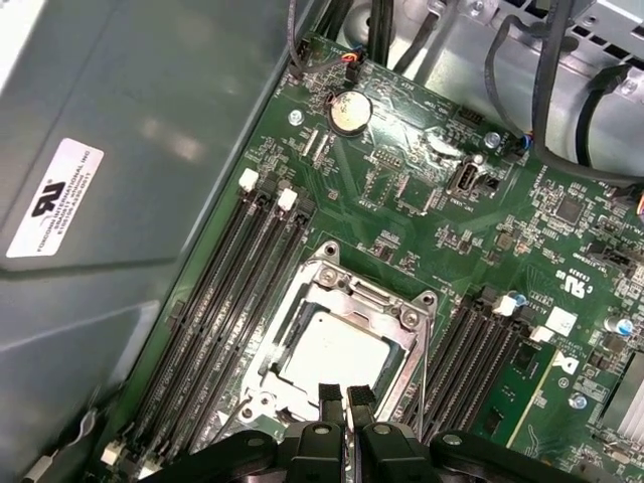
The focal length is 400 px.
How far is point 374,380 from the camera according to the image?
0.641ft

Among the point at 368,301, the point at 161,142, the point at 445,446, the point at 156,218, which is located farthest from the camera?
the point at 368,301

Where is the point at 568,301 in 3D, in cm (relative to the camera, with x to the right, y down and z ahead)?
(12.6, 2.8, 20.2)

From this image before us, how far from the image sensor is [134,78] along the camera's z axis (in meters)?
0.100

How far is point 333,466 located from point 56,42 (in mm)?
103

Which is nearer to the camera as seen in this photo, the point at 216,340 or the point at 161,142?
the point at 161,142

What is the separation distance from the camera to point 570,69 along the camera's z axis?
0.214 m

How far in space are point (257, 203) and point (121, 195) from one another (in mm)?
77

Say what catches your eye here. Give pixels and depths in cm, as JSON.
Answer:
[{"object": "cpu cover", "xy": [347, 287], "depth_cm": 19.8}]

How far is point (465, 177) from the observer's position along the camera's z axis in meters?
0.191

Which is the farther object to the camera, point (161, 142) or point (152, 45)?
point (161, 142)

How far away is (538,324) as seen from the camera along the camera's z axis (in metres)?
0.202

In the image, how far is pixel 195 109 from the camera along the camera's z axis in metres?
0.138

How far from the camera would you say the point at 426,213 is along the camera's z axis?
202mm

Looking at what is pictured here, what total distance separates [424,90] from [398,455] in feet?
0.565

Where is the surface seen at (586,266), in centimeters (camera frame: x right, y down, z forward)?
(13.5, 1.0, 20.2)

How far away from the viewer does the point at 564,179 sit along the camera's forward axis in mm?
202

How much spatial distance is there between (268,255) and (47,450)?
0.125m
